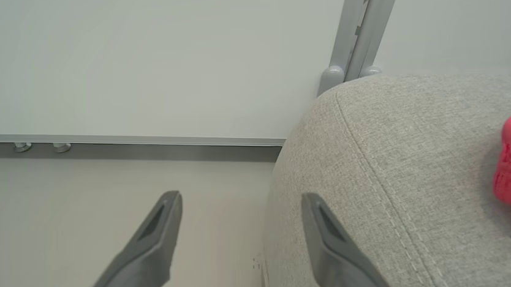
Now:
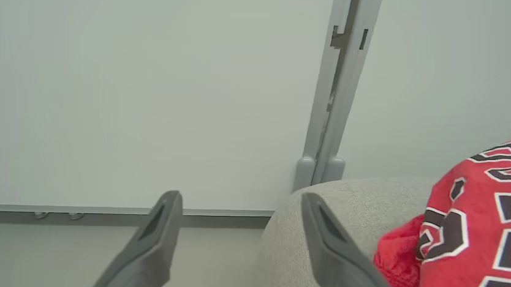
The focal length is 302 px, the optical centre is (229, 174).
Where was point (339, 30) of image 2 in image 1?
out of view
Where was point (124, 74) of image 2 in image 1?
out of view
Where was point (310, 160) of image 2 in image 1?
[338, 70]
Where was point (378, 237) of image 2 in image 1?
[474, 129]
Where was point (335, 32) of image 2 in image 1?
out of view
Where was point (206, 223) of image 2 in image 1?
[210, 155]
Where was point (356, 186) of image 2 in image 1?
[422, 72]
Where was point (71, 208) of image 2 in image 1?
[52, 137]
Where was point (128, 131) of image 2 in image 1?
[108, 33]
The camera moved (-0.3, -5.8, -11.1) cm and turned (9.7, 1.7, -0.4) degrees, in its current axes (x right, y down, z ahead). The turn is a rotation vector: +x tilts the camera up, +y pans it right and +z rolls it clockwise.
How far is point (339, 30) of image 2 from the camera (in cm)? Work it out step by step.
Match in image 1: out of view, so can't triangulate
Estimated depth: about 53.4 cm
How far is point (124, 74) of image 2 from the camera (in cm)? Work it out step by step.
Match in image 1: out of view, so can't triangulate
Estimated depth: about 56.0 cm
